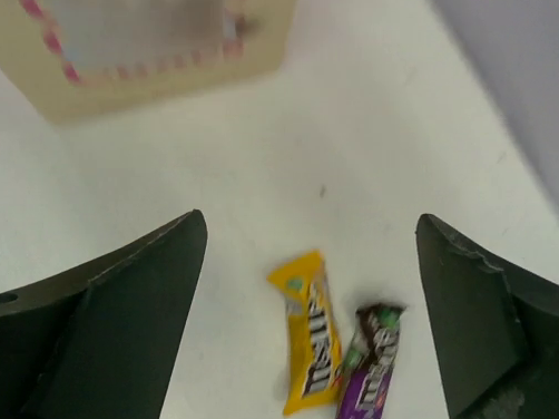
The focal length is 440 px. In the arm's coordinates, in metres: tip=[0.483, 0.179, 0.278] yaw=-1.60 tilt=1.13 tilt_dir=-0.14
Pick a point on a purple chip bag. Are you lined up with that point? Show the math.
Purple chip bag: at (369, 362)
Where the gripper would land if lowered straight down: (253, 256)
Gap right in the picture ≈ 0.100 m
Gap up in the picture ≈ -0.088 m
Picture right, in the arm's axes = (cos(yaw), sin(yaw)) = (cos(-1.60), sin(-1.60)) = (-0.029, -1.000)
Picture up, in the arm's axes = (-sin(yaw), cos(yaw)) = (1.000, -0.029)
Move = gap right × picture right + gap up × picture up = 0.100 × (-0.029, -1.000) + (-0.088) × (1.000, -0.029) = (-0.091, -0.097) m
New position = tip + move = (0.483, 0.179) + (-0.091, -0.097) = (0.392, 0.082) m
Distance to move = √((-0.091)² + (-0.097)²) = 0.133 m
Lined up (within 0.02 m)? 0.133 ≥ 0.02, so no
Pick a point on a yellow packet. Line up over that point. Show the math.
Yellow packet: at (314, 346)
Where the gripper would land if lowered straight down: (253, 256)
Gap right in the picture ≈ 0.050 m
Gap up in the picture ≈ -0.073 m
Picture right, in the arm's axes = (cos(yaw), sin(yaw)) = (cos(-1.60), sin(-1.60)) = (-0.029, -1.000)
Picture up, in the arm's axes = (-sin(yaw), cos(yaw)) = (1.000, -0.029)
Move = gap right × picture right + gap up × picture up = 0.050 × (-0.029, -1.000) + (-0.073) × (1.000, -0.029) = (-0.074, -0.048) m
New position = tip + move = (0.483, 0.179) + (-0.074, -0.048) = (0.409, 0.131) m
Distance to move = √((-0.074)² + (-0.048)²) = 0.088 m
Lined up already (within 0.02 m)? 0.088 ≥ 0.02, so no
